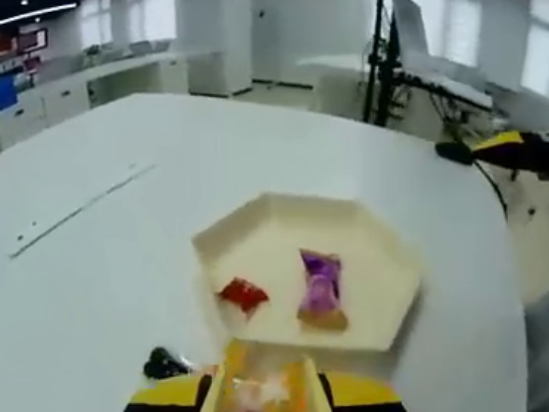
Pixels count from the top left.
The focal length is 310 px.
From this vantage point, how far off is pixel (144, 71)? Give it in inches.
Answer:
about 105.3 inches
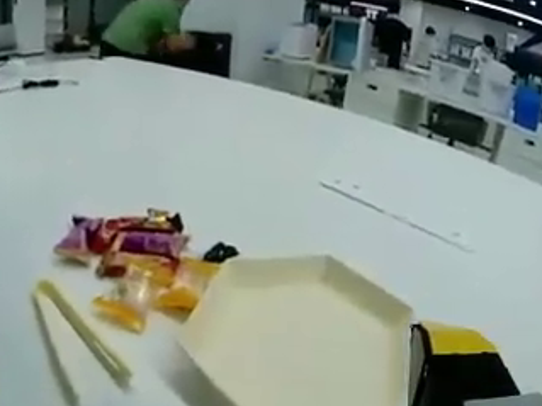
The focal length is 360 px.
From this vantage point, how far off is pixel (208, 89)? Give it in inches.
Answer:
about 49.2 inches
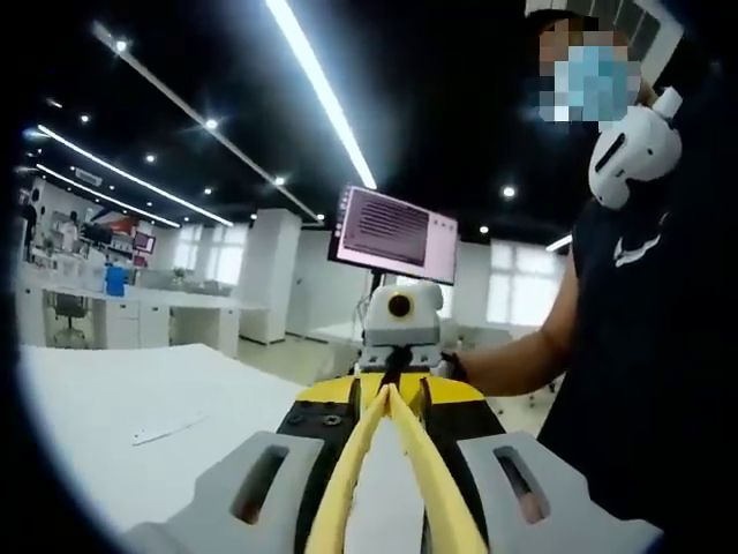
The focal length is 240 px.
From this vantage point, how far off is pixel (329, 321)? Give it in inches.
Answer:
about 186.1 inches
